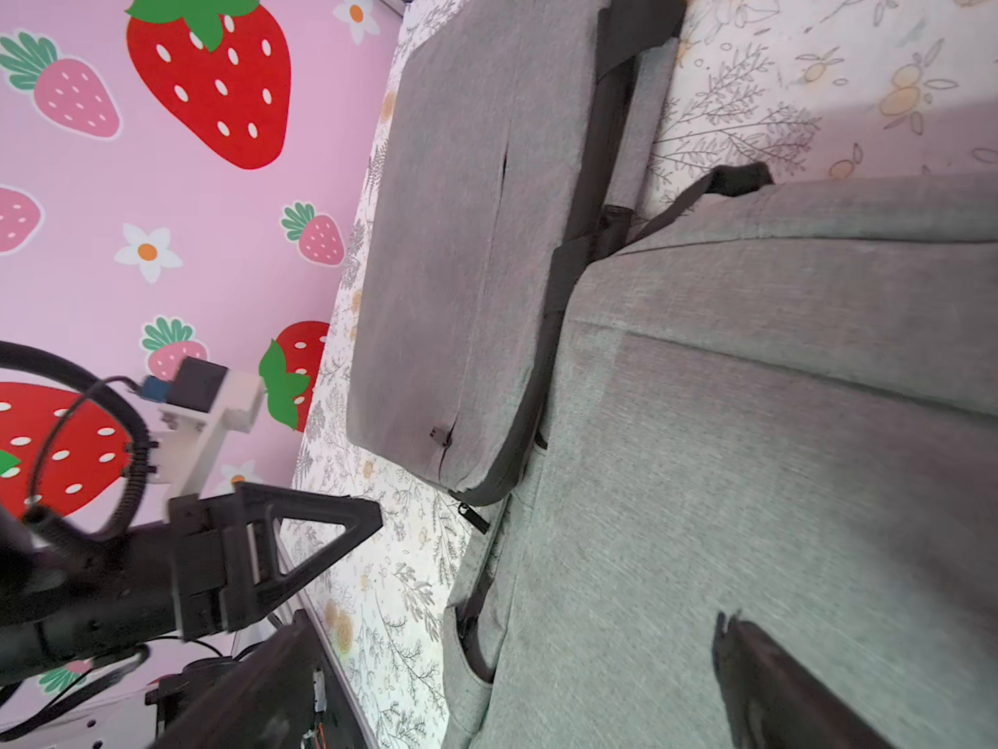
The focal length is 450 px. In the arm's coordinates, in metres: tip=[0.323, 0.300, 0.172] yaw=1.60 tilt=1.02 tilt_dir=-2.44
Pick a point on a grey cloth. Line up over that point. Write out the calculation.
Grey cloth: at (856, 433)
Going straight down, the gripper lands at: (698, 611)
Offset right in the image ≈ 0.052 m
Offset up in the image ≈ 0.048 m
Image right, in the arm's axes = (cos(yaw), sin(yaw)) = (cos(1.60), sin(1.60)) = (-0.029, 1.000)
Image up, in the arm's axes = (-sin(yaw), cos(yaw)) = (-1.000, -0.029)
Move = offset right × image right + offset up × image up = 0.052 × (-0.029, 1.000) + 0.048 × (-1.000, -0.029) = (-0.050, 0.051) m
Target = tip + move = (0.323, 0.300) + (-0.050, 0.051) = (0.273, 0.351) m
Distance to move = √((-0.050)² + 0.051²) = 0.071 m
Lined up before moving (within 0.02 m)? 0.071 ≥ 0.02, so no
